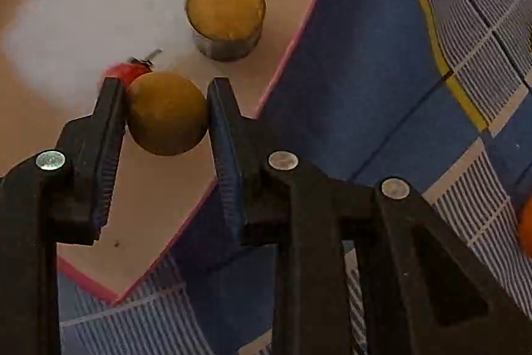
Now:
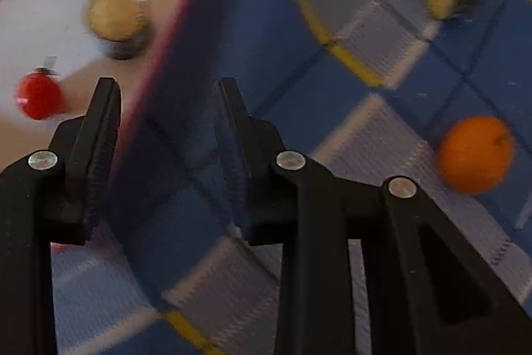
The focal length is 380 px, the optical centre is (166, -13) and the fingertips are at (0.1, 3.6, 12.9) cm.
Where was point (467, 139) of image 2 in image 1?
out of view
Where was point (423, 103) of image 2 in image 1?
[516, 156]
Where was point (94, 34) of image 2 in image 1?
[190, 23]
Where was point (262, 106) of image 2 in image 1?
[381, 136]
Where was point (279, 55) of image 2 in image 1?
[404, 81]
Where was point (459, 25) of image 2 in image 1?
out of view
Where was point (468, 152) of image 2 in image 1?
out of view
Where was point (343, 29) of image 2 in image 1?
[460, 60]
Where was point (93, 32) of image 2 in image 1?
[190, 20]
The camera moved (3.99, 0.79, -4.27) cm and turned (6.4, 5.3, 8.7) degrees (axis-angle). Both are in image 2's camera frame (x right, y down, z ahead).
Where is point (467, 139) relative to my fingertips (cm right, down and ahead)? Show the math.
In image 1: out of view, so can't triangulate
Estimated depth ≈ 12.9 cm
Right of the camera ≈ 14.6 cm
Down from the camera ≈ 7.4 cm
Offset = (right, down, depth) - fingertips = (14.6, 7.4, 12.9) - (0.1, 3.6, 12.9) = (14.5, 3.8, 0.0) cm
Is that point where the fingertips would close? no
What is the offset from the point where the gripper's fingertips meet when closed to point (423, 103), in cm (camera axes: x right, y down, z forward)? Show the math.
In image 1: (516, 156)
Lens distortion: too large to triangulate
Estimated depth ≈ 16.8 cm
Right of the camera ≈ 14.3 cm
Down from the camera ≈ 6.5 cm
Offset = (right, down, depth) - fingertips = (14.3, 6.5, 16.8) - (0.1, 3.6, 12.9) = (14.2, 2.9, 3.9) cm
Is that point where the fingertips would close? no
